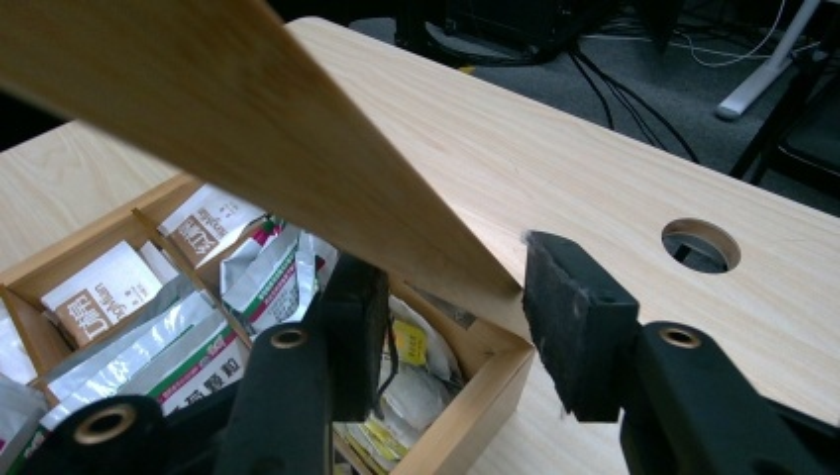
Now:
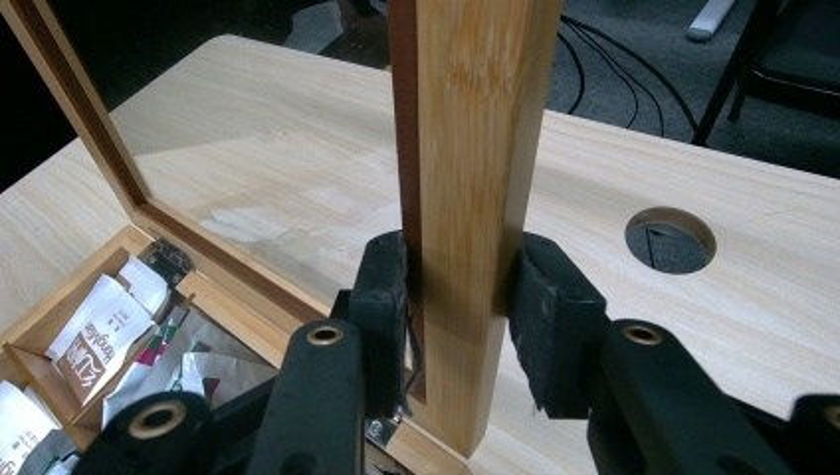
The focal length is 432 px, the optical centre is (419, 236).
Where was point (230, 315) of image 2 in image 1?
hidden
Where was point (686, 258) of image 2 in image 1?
[712, 264]
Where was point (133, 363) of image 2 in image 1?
[248, 238]
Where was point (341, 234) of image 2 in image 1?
hidden
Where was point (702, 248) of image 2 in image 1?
[726, 259]
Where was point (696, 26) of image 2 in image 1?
[725, 106]
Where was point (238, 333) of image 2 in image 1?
hidden
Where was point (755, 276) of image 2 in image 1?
[772, 285]
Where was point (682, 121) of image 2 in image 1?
hidden
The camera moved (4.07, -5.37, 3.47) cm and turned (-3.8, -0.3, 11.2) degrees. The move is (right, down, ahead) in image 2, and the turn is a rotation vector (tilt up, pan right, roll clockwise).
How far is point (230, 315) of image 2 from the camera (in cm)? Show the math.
Same point in image 1: hidden, so can't triangulate
Estimated depth: about 19.7 cm
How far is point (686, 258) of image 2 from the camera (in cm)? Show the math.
Same point in image 1: (712, 264)
Lens distortion: small
Corrected for the turn = (712, 264) rotated by (3.8, 0.3, -11.2) degrees = (713, 178)
Shift in y = 178 - 258 = -80 px
Pixels from centre = 178 - 236 = -58 px
Depth = (focal length * move down - pixels from centre * move ahead) / shift = (432 * (-5.37) - (-58) * 3.47) / (-80) = (-2319.84 - (-201.26)) / (-80) = -2118.58 / (-80) = 26.5 cm
